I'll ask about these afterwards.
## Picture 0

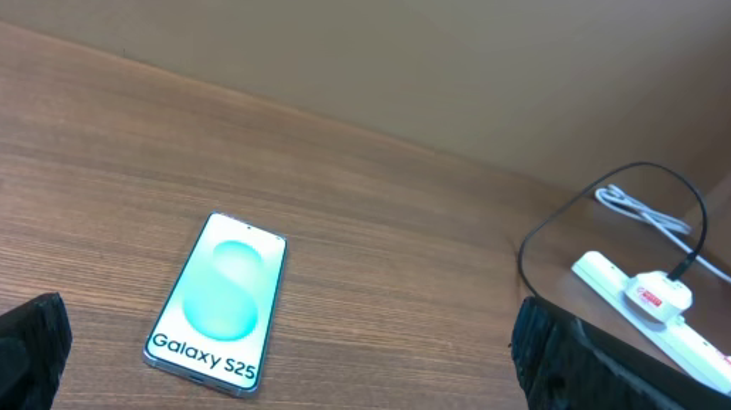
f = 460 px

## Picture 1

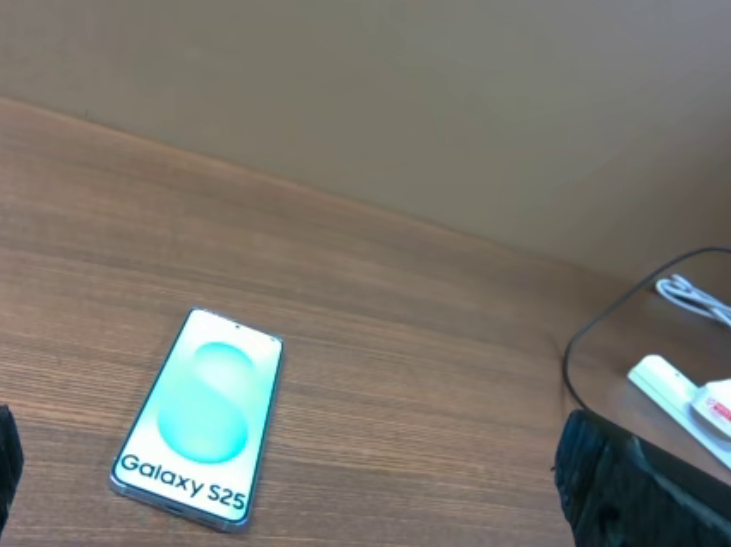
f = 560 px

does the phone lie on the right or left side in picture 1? left
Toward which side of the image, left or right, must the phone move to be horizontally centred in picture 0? right
